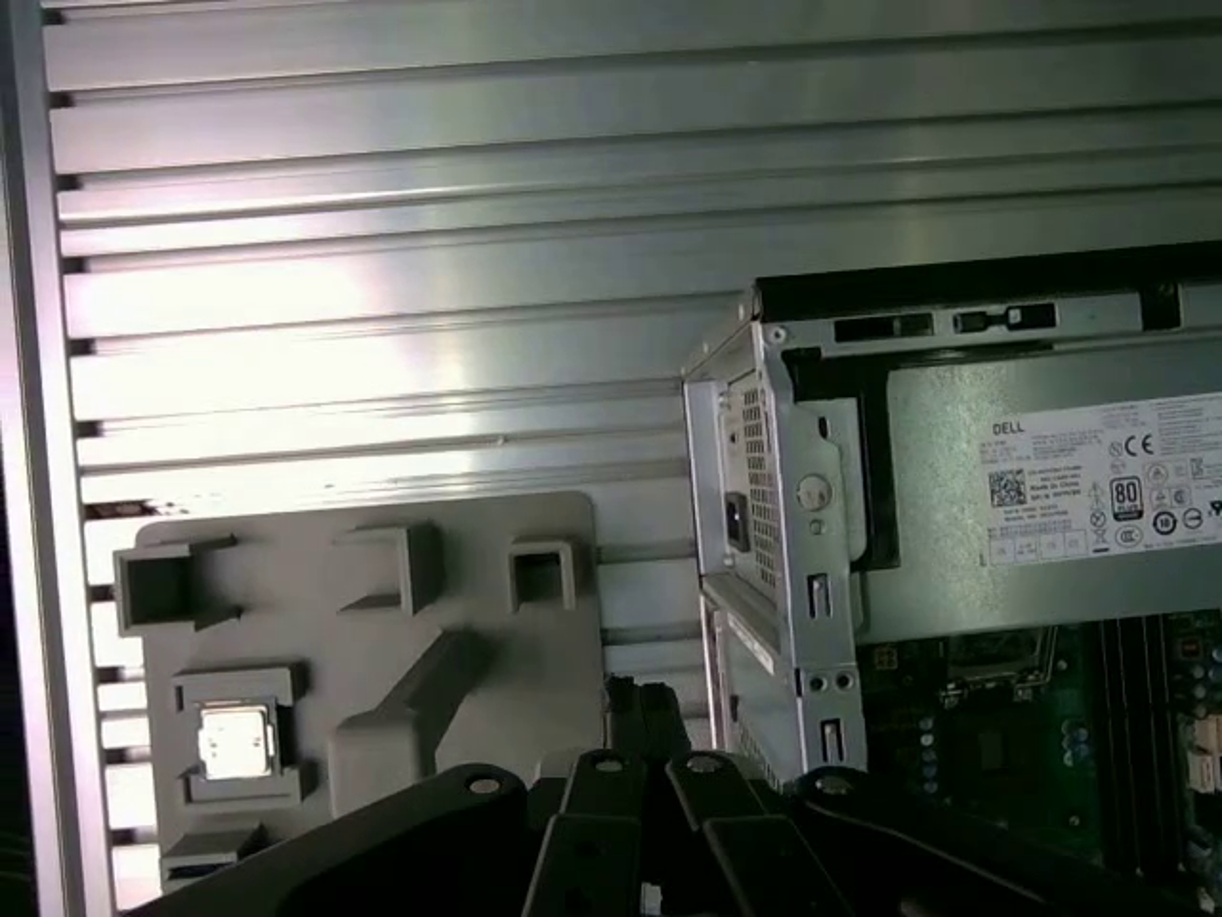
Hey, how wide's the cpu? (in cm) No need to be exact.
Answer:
4 cm
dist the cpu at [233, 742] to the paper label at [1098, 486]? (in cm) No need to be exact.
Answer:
36 cm
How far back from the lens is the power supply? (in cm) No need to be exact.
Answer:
21 cm
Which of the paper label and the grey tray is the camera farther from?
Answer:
the grey tray
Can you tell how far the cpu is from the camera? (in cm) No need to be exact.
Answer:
35 cm
